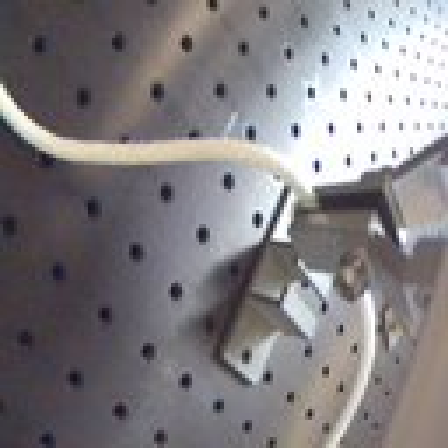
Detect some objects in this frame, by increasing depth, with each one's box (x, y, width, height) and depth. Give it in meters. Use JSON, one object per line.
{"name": "white cable", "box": [0, 84, 315, 122], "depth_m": 0.127}
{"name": "metal bracket", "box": [220, 242, 98, 143], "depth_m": 0.173}
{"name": "metal bracket", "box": [382, 304, 20, 46], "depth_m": 0.290}

